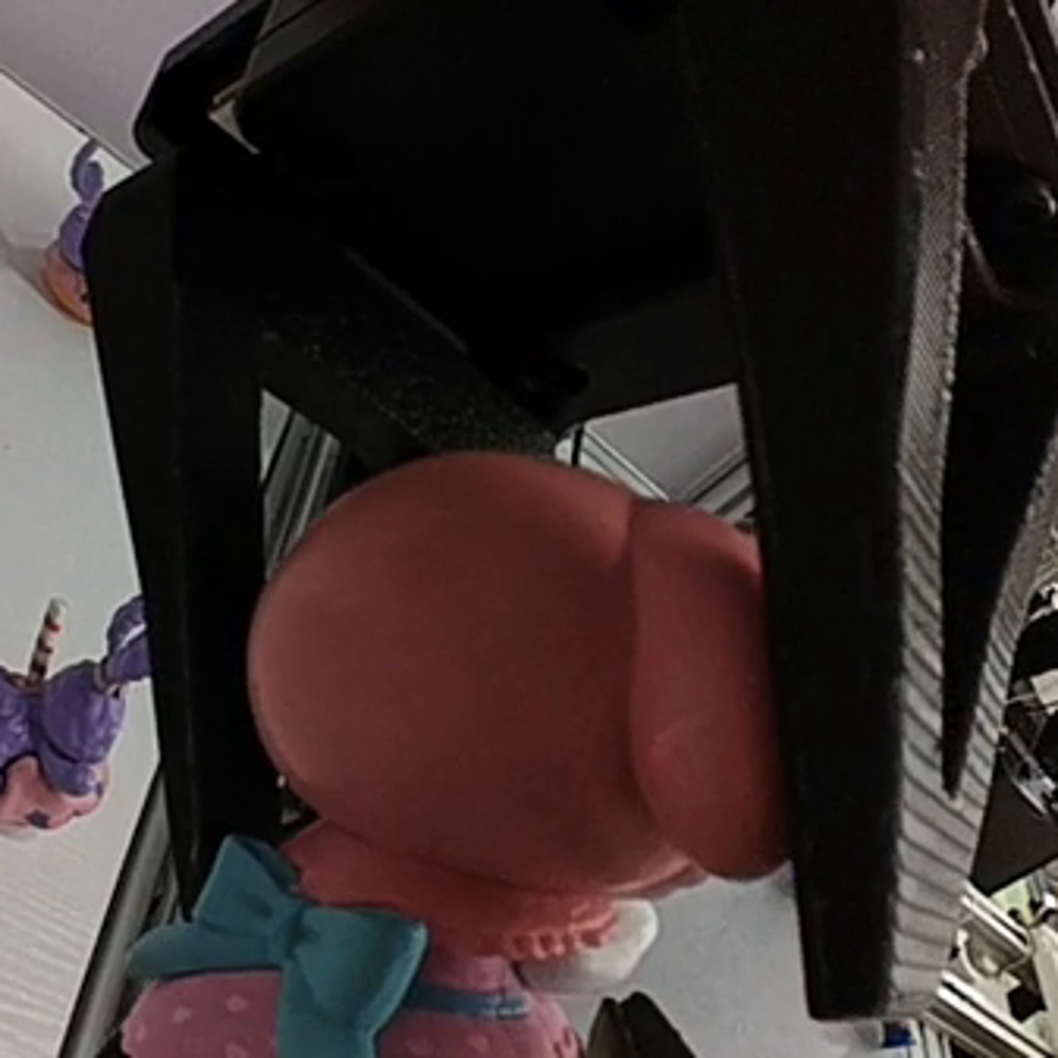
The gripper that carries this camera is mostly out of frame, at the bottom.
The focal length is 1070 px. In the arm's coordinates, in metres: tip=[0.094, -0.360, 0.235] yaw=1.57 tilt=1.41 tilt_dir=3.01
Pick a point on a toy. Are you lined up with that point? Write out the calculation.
Toy: at (507, 667)
Where the gripper would land if it went straight down: (394, 1053)
Gap right in the picture ≈ -0.025 m (measured parallel to the ground, though from here the point appears right of the landing spot)
Gap up in the picture ≈ 0.006 m
Picture right, in the arm's axes = (cos(yaw), sin(yaw)) = (cos(1.57), sin(1.57)) = (0.001, 1.000)
Picture up, in the arm's axes = (-sin(yaw), cos(yaw)) = (-1.000, 0.001)
Move = gap right × picture right + gap up × picture up = -0.025 × (0.001, 1.000) + 0.006 × (-1.000, 0.001) = (-0.006, -0.025) m
Target = tip + move = (0.094, -0.360) + (-0.006, -0.025) = (0.088, -0.385) m
Length of the move = √((-0.006)² + (-0.025)²) = 0.026 m
Lined up (within 0.02 m)? 0.026 ≥ 0.02, so no
